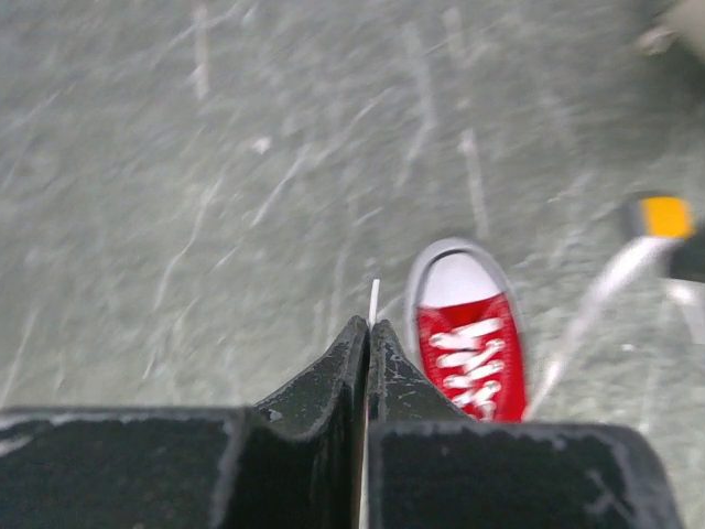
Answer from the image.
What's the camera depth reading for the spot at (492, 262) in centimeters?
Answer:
about 38.0 centimeters
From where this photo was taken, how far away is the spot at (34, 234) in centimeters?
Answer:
about 40.7 centimeters
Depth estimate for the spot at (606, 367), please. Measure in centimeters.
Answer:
about 39.5 centimeters
